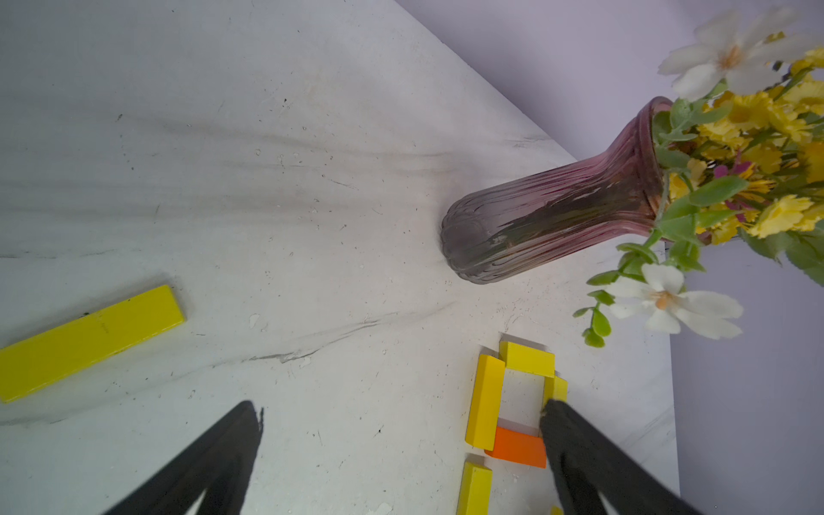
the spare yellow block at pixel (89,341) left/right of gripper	Left
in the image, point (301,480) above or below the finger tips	Below
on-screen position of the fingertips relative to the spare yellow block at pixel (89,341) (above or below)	Below
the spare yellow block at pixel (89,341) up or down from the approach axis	Down
